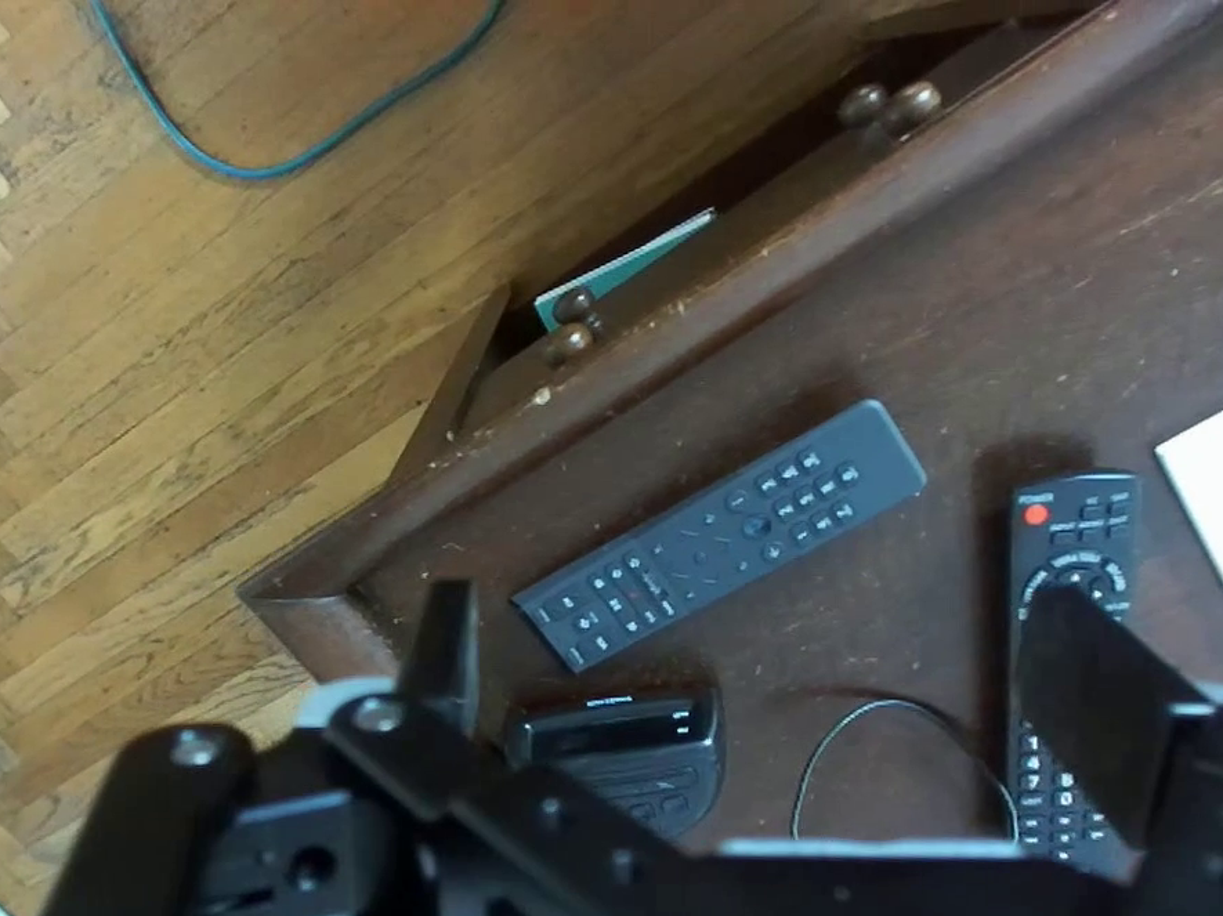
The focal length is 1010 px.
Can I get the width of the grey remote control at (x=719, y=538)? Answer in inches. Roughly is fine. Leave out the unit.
2

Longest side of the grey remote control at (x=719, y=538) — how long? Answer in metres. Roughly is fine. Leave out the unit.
0.17

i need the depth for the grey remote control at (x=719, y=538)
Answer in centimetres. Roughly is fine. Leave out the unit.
41

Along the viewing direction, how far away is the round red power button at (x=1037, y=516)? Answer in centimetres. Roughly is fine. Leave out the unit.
40

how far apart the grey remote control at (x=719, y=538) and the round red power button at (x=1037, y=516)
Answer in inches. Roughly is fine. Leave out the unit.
5

